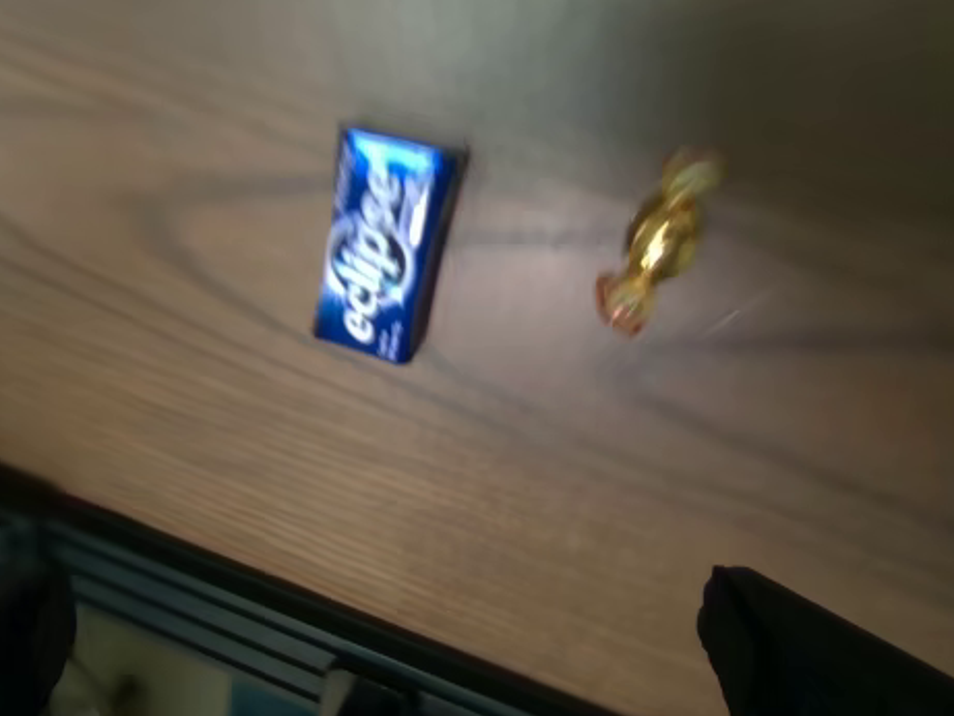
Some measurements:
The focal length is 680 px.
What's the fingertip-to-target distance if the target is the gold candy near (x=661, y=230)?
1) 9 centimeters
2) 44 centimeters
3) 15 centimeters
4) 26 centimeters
3
